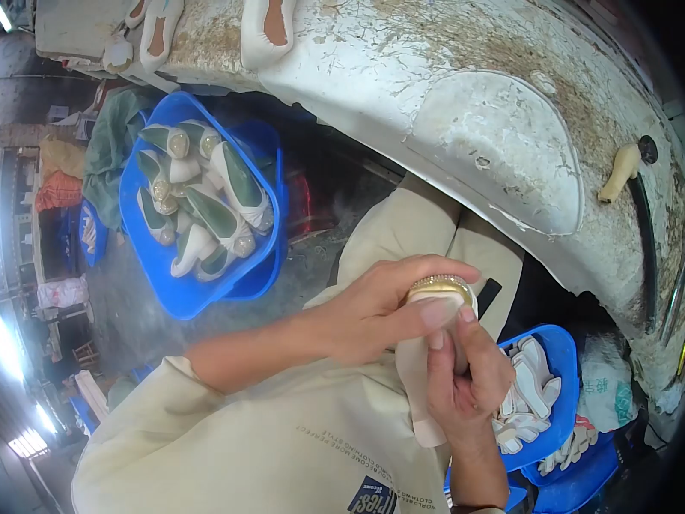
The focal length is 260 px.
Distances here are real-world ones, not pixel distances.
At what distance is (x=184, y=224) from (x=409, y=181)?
68.7cm

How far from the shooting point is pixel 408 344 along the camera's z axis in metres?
0.223

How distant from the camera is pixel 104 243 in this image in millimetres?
1748

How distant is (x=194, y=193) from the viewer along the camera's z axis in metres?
0.552

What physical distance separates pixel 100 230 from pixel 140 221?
1848mm

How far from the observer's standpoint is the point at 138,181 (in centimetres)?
66.9

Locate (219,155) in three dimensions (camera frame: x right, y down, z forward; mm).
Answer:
(-270, -233, 514)

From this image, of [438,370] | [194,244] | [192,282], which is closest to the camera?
[438,370]

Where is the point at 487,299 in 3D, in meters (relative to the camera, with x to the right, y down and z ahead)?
(0.212, 0.059, 0.336)

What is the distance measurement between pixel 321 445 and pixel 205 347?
17.9 cm

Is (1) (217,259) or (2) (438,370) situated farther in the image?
(1) (217,259)

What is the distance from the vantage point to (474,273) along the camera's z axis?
0.210m

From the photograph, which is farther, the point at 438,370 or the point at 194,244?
the point at 194,244

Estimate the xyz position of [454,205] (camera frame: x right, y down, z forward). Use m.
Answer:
(0.193, -0.087, 0.414)

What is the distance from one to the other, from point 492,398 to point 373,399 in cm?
14.8

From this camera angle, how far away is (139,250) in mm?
717

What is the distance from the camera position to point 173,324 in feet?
4.946

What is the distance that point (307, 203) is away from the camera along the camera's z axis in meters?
0.816

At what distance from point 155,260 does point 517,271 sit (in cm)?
99.1

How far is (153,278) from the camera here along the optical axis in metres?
0.725

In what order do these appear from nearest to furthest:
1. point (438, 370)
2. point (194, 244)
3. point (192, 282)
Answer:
point (438, 370) → point (194, 244) → point (192, 282)

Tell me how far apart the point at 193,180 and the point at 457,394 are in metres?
0.762
